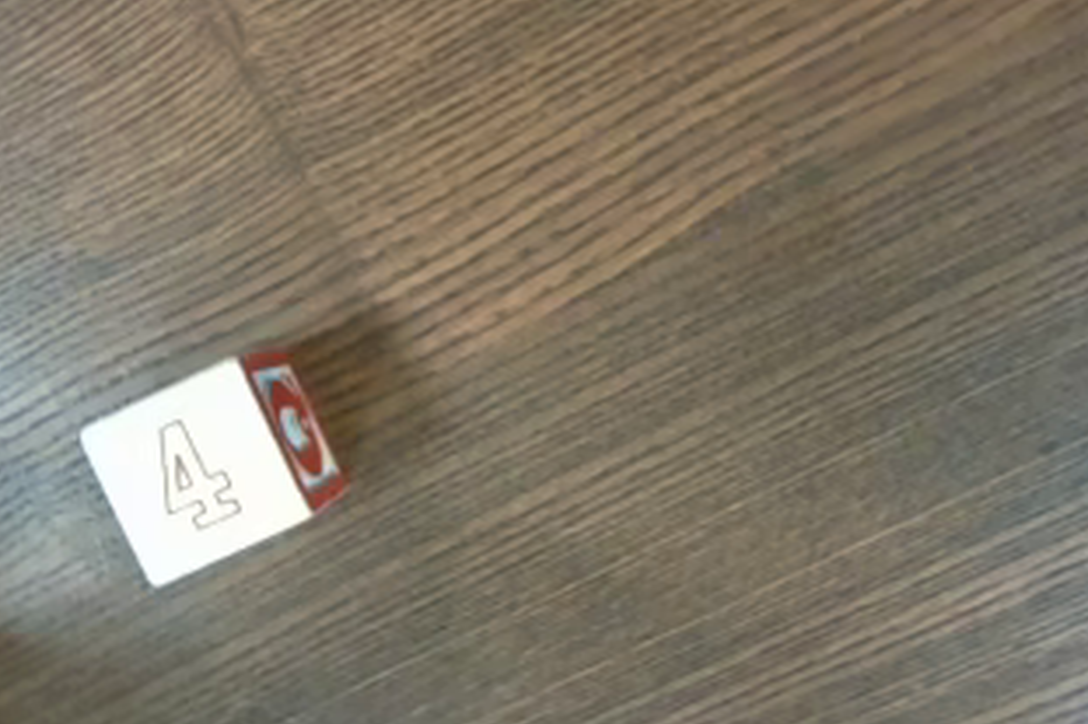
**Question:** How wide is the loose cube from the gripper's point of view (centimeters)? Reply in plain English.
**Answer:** That'd be about 3.7 centimeters.

